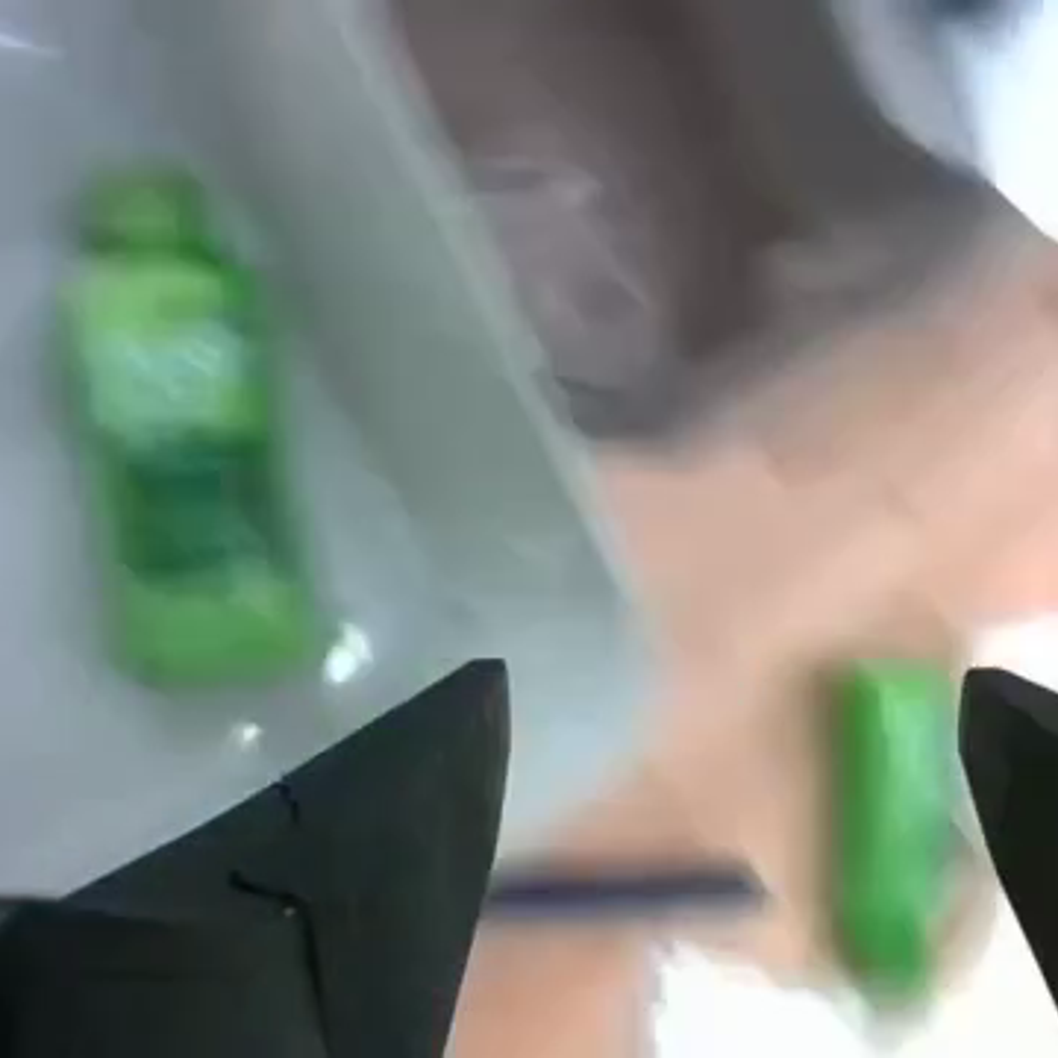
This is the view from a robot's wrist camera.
If you measured the green bottle with a tape, what would you get along its longest side?

11 centimetres.

Tell me the distance from the viewpoint to the green bottle.

19 centimetres.

